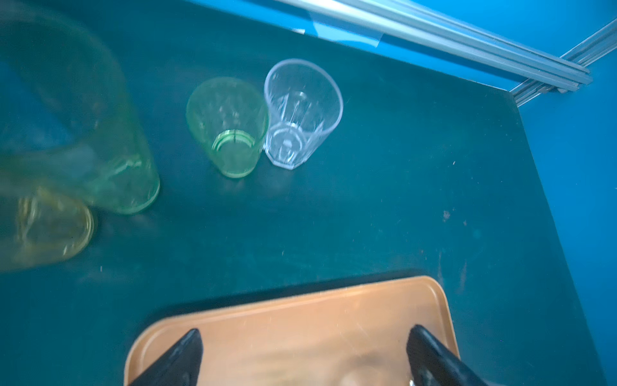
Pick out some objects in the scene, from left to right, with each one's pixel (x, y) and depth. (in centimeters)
orange tray: [352, 336]; 26.6 cm
aluminum profile rail: [409, 21]; 33.3 cm

